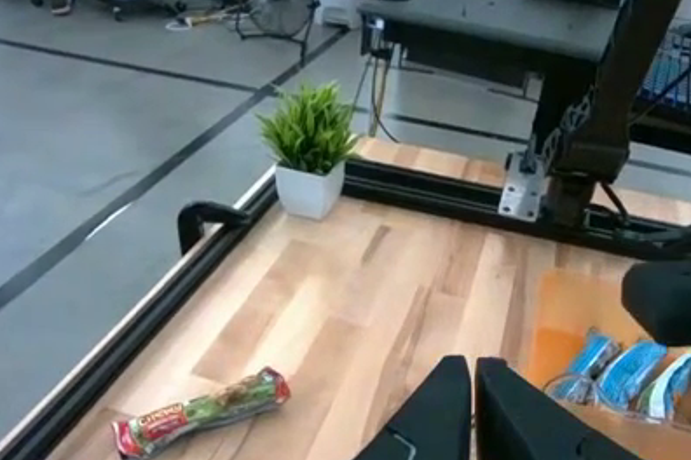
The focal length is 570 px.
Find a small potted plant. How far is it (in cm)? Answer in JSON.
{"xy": [307, 136], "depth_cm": 63.3}
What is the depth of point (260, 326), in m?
0.552
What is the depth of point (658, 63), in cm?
102.8
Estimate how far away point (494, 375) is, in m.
0.096
